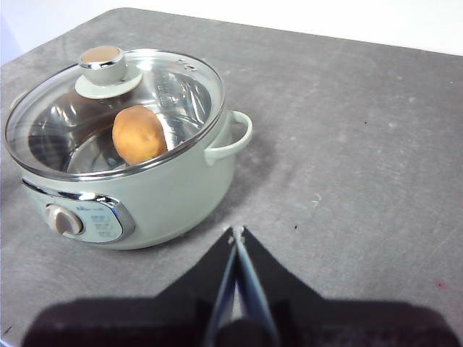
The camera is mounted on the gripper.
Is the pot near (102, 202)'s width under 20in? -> yes
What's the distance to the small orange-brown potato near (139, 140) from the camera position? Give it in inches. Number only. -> 15.0
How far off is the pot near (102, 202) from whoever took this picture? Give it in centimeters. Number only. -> 29.7
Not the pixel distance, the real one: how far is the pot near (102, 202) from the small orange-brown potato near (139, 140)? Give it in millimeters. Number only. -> 107
